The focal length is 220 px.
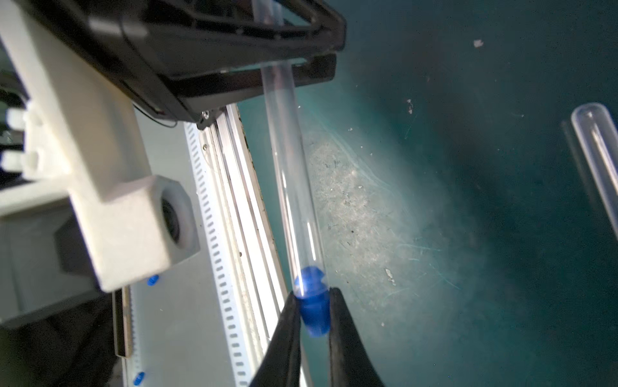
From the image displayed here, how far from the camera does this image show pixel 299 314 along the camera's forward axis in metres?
0.078

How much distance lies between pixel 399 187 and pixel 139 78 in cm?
18.7

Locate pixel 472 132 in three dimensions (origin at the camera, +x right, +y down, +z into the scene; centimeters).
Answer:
(12.5, -3.5, 16.6)

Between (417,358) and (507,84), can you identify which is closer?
(507,84)

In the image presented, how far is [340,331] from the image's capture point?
0.064m

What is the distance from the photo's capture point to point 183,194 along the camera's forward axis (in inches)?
3.16

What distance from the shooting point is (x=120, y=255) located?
62 mm

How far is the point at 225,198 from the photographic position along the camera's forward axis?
0.335 m

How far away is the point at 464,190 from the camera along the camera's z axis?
16.7cm

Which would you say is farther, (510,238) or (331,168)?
(331,168)

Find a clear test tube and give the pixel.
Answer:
(290, 174)

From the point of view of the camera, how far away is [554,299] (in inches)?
5.47

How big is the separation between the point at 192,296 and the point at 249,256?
16.9 cm

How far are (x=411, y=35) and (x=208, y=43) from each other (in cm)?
18.9

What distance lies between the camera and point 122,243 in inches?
2.47

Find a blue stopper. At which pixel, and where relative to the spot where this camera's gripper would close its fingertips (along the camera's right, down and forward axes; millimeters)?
[314, 311], offset (1, -5, -13)

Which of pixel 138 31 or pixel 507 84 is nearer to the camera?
pixel 138 31

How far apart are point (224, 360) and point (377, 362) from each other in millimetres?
247

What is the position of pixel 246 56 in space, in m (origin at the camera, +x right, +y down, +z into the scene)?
(-0.024, -0.045, 0.084)
